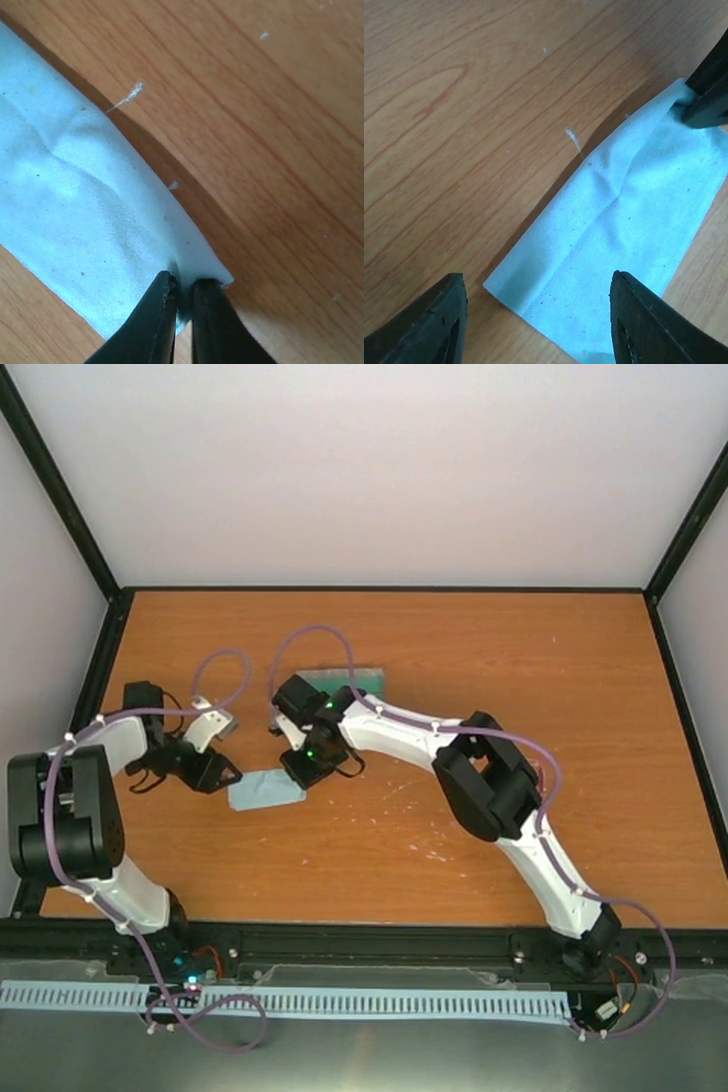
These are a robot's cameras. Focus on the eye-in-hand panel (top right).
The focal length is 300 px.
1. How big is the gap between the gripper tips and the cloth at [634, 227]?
The cloth at [634, 227] is 0.065 metres away.
